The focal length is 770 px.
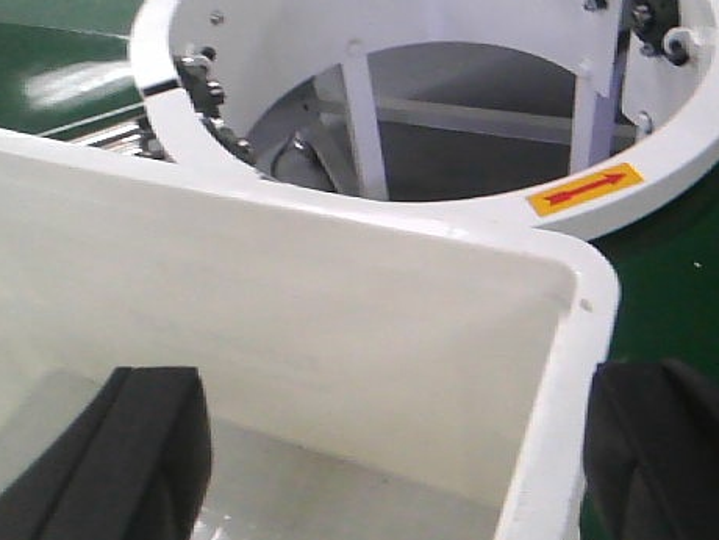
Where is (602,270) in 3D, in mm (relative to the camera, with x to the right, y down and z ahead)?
(88, 0, 277)

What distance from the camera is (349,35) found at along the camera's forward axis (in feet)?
3.498

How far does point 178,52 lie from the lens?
2.581 ft

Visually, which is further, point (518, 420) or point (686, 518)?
point (518, 420)

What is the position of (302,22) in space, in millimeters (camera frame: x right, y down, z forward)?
(-75, -327, 1010)

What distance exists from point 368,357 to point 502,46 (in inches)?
31.65

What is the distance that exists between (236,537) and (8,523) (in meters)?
0.404

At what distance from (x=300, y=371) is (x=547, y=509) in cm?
21.5

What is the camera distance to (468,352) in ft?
1.133

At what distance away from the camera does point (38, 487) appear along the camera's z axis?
0.091 m

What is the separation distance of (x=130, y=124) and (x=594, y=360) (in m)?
0.614

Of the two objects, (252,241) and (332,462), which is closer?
(252,241)

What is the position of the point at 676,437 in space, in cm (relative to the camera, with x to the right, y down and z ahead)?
(3.9, 2.1, 9.7)

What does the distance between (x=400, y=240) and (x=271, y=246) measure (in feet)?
0.225

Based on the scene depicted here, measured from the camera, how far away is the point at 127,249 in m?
0.401

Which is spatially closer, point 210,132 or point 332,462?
point 332,462

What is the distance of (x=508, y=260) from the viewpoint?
0.293 m

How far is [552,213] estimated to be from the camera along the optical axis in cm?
55.1

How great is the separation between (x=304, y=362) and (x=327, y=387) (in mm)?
21

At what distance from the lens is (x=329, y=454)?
488 millimetres

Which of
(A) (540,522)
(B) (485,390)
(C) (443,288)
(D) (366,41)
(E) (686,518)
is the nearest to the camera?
(E) (686,518)

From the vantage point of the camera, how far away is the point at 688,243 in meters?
0.566

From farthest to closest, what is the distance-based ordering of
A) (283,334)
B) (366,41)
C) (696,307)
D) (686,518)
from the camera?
1. (366,41)
2. (696,307)
3. (283,334)
4. (686,518)
